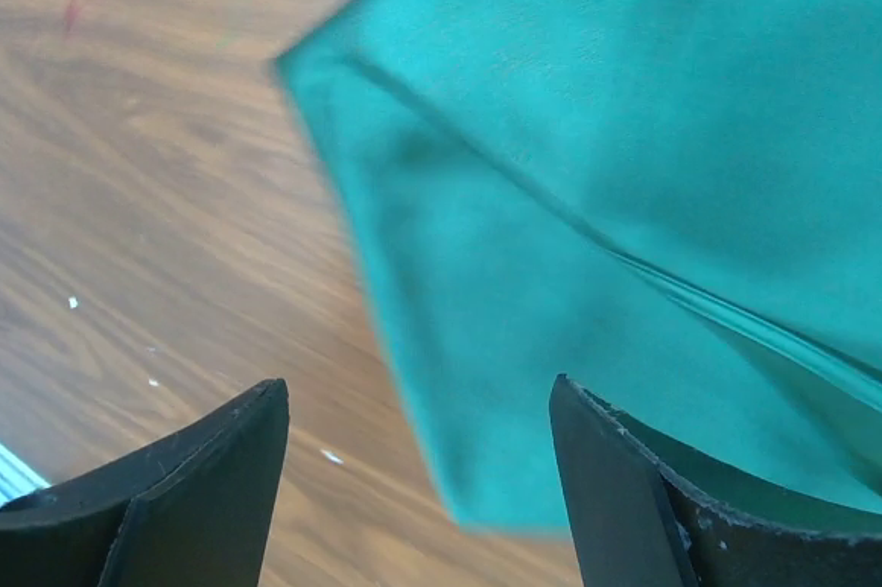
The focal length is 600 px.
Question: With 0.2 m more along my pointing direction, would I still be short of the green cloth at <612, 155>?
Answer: no

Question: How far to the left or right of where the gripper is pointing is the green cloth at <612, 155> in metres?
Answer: 0.068 m to the right

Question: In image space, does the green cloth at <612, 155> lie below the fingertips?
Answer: no

